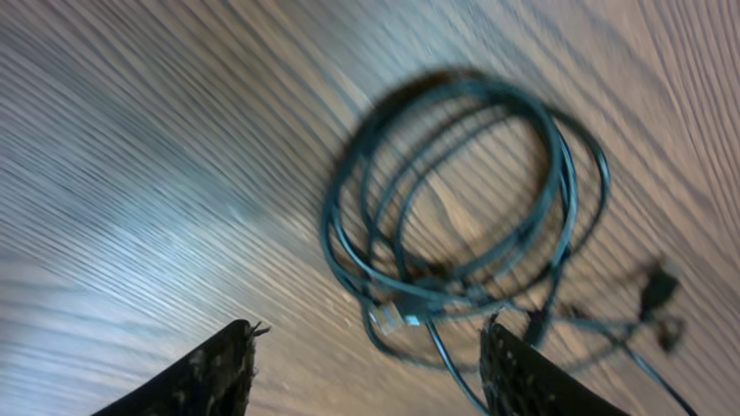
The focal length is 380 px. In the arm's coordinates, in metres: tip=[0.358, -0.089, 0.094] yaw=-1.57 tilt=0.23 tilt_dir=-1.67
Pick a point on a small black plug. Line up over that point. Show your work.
Small black plug: at (659, 290)
Where the gripper would land: (323, 184)
Gap right in the picture ≈ 0.239 m
Gap up in the picture ≈ -0.102 m
Picture right, in the arm's axes = (cos(yaw), sin(yaw)) = (cos(-1.57), sin(-1.57)) = (0.001, -1.000)
Picture up, in the arm's axes = (-sin(yaw), cos(yaw)) = (1.000, 0.001)
Move = gap right * picture right + gap up * picture up = 0.239 * (0.001, -1.000) + (-0.102) * (1.000, 0.001) = (-0.102, -0.239) m
Goal = tip + move = (0.358, -0.089) + (-0.102, -0.239) = (0.256, -0.328) m
Distance to move = sqrt((-0.102)^2 + (-0.239)^2) = 0.260 m
Lined up already (within 0.02 m)? 0.260 >= 0.02, so no
